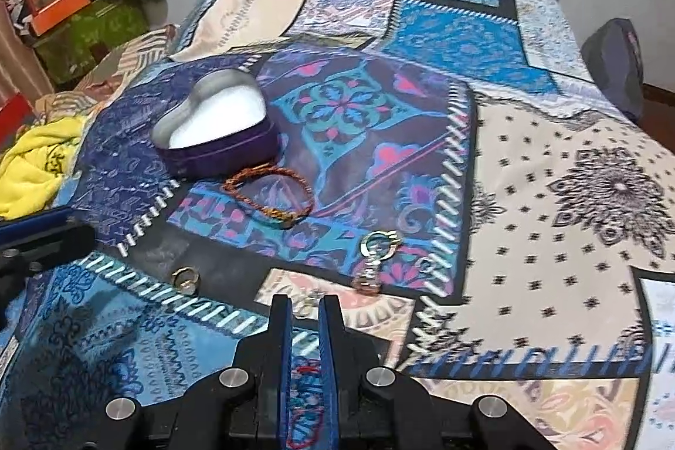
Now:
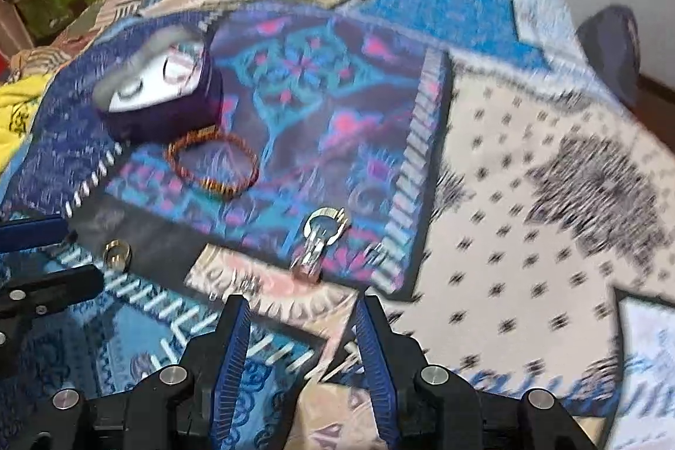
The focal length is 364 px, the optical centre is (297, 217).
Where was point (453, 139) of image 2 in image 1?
[482, 162]
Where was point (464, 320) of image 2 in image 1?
[511, 312]
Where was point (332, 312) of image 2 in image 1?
[393, 318]
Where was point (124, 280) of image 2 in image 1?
[195, 302]
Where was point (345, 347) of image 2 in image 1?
[408, 346]
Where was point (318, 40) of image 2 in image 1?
[354, 80]
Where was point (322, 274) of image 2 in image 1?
[381, 287]
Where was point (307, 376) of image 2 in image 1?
hidden
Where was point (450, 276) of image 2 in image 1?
[493, 278]
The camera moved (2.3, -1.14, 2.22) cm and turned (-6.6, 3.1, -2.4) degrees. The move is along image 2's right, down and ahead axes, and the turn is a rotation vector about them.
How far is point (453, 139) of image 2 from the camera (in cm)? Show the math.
Same point in image 1: (482, 162)
Lens distortion: too large to triangulate
Estimated depth ≈ 20.7 cm
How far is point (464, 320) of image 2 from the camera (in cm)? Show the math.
Same point in image 1: (511, 312)
Lens distortion: too large to triangulate
Estimated depth ≈ 14.0 cm
